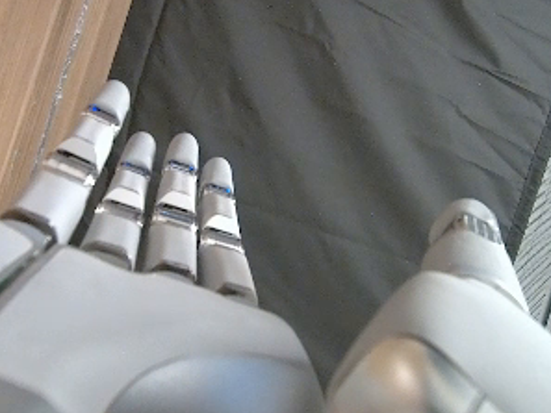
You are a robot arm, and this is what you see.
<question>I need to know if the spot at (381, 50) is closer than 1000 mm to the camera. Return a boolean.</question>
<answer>true</answer>
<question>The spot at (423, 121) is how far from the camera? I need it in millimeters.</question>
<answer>approx. 809 mm</answer>
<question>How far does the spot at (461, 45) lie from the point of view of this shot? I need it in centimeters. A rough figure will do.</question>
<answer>approx. 81 cm</answer>
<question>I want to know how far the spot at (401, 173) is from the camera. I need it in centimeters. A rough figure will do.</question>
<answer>approx. 81 cm</answer>
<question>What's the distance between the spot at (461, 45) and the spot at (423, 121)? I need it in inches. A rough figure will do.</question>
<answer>approx. 6 in</answer>
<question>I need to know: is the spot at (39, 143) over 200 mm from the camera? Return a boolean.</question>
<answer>true</answer>
